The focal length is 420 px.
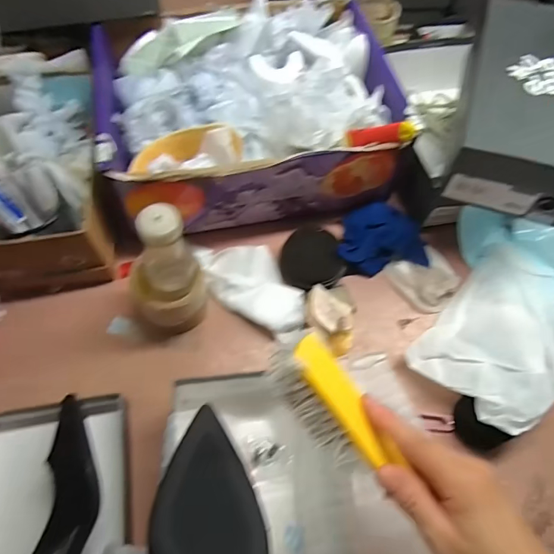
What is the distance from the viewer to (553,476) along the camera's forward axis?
0.492 metres

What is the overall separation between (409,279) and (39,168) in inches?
19.89

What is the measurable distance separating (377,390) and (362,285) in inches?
8.57

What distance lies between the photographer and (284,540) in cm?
44.0

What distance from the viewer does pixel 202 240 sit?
61.0 cm

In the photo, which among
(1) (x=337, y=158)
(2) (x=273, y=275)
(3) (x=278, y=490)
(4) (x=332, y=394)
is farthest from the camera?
(2) (x=273, y=275)

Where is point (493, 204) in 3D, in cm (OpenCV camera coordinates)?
(27.3, -9.0, 53.5)

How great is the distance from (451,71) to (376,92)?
0.253 m

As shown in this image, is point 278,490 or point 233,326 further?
point 233,326

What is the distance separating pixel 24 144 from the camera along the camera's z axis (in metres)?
0.584

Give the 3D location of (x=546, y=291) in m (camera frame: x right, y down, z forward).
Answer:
(0.379, 0.021, 0.593)

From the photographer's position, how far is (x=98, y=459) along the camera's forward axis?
0.456 m

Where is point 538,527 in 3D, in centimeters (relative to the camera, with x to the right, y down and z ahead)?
(29.5, 28.3, 46.6)

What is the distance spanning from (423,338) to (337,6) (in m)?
0.518

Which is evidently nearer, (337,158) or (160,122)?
(337,158)

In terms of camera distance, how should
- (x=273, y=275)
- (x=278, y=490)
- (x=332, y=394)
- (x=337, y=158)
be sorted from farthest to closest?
(x=273, y=275) > (x=337, y=158) > (x=278, y=490) > (x=332, y=394)

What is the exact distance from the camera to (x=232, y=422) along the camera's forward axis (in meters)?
0.478

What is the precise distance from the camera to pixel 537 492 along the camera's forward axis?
0.483 metres

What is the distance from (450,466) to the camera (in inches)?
10.27

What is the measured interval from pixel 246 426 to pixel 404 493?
0.816 feet

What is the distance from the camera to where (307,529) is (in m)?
0.434

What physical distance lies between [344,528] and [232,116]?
50.7 cm
